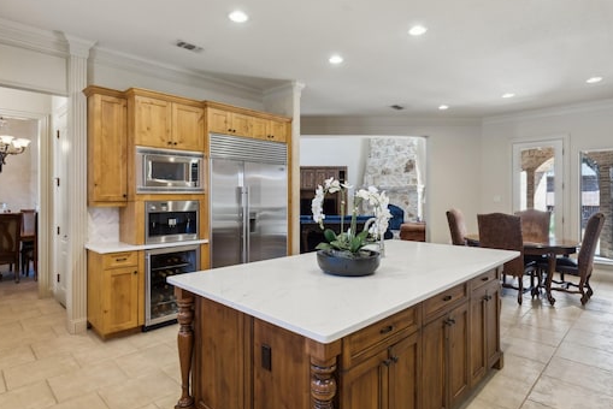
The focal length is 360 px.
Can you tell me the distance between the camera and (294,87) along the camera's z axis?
183 inches

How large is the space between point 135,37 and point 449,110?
502 centimetres

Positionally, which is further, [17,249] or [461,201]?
[461,201]

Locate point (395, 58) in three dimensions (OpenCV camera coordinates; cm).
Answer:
(95, -157, 377)

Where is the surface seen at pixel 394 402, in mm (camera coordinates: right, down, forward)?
(393, 879, 1635)

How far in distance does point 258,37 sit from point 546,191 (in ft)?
18.2

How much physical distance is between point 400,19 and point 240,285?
2447 mm

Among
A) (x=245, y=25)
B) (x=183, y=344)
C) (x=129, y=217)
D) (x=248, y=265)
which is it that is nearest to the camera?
(x=183, y=344)

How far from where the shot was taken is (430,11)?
2737mm

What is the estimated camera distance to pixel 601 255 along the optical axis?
18.6ft

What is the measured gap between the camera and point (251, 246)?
426 centimetres

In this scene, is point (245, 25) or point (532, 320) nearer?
point (245, 25)

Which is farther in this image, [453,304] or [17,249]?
[17,249]

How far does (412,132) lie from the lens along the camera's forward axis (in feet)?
22.7

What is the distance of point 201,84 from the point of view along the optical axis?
14.4 ft

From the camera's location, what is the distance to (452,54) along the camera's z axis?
12.0ft

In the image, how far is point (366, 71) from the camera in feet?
13.8

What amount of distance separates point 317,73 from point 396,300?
3.37 m

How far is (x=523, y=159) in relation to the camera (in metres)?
6.38

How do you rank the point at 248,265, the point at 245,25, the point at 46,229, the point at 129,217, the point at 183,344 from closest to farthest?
the point at 183,344 < the point at 248,265 < the point at 245,25 < the point at 129,217 < the point at 46,229

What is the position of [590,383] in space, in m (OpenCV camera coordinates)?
(2.02, 1.26, 2.58)

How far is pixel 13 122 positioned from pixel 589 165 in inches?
400

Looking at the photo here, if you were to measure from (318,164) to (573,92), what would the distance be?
8087 millimetres
